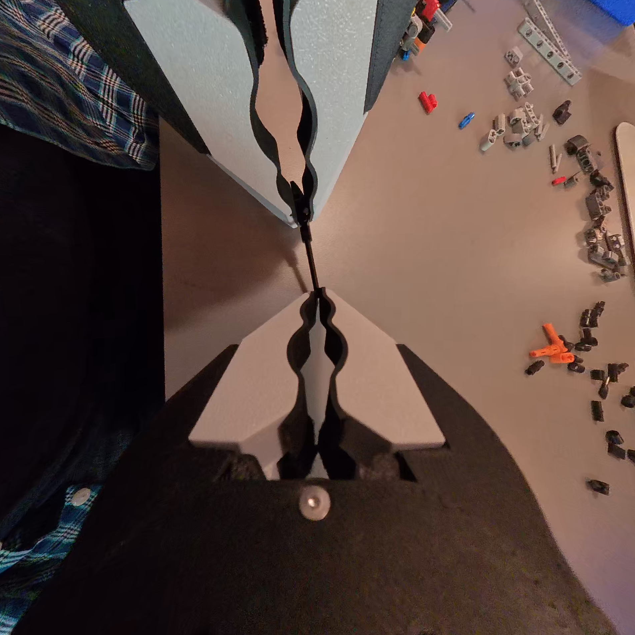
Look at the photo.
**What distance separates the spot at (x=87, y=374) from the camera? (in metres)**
0.122 metres

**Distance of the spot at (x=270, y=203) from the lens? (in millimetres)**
126 millimetres

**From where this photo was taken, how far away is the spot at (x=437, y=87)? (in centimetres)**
22.0 centimetres

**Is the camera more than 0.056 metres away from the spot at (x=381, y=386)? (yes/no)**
yes

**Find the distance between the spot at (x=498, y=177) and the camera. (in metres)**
0.228 metres

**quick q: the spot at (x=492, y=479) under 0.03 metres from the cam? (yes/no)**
no

